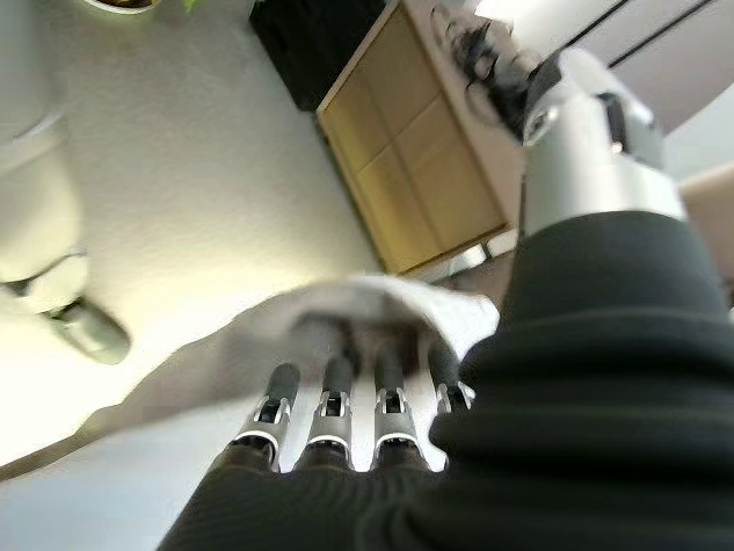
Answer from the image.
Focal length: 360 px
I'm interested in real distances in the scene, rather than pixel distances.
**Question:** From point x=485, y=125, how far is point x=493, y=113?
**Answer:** around 2.0 inches

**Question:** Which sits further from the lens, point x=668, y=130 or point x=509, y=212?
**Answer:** point x=668, y=130

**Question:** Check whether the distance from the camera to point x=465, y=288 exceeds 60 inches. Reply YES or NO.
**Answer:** NO

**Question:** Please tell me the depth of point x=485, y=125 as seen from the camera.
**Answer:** around 26.0 inches

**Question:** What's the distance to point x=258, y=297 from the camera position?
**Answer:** around 27.8 inches

